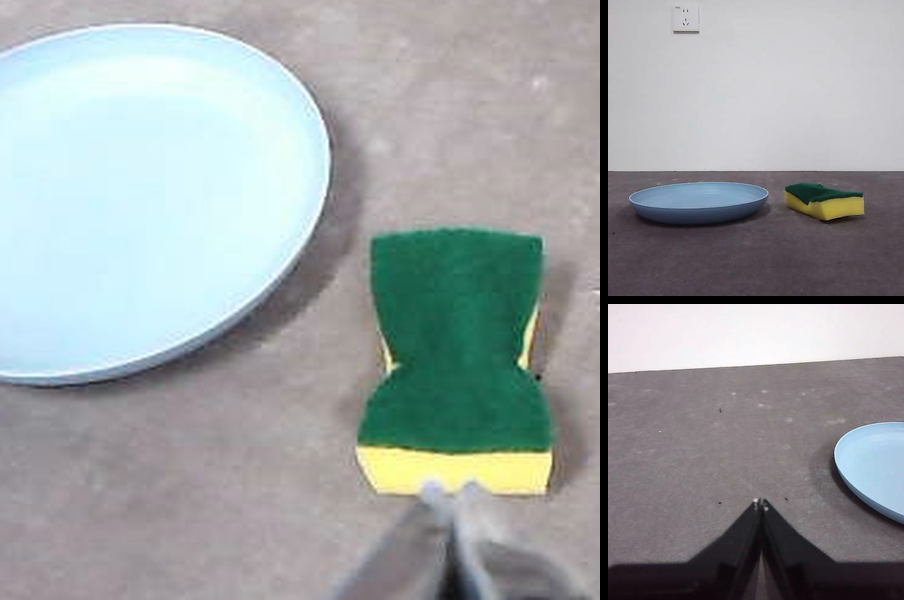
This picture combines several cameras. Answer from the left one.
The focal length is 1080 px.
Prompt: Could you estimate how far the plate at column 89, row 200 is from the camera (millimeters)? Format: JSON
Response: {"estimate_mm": 491}

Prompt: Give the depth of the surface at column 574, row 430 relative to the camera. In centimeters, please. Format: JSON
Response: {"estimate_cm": 39.2}

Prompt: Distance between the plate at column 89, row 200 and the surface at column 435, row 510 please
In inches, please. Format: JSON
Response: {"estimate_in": 15.4}

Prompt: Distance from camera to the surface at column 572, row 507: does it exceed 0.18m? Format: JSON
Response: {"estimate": true}

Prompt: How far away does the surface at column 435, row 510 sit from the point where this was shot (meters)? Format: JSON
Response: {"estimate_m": 0.122}

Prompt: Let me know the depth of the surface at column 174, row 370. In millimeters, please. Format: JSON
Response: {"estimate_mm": 436}

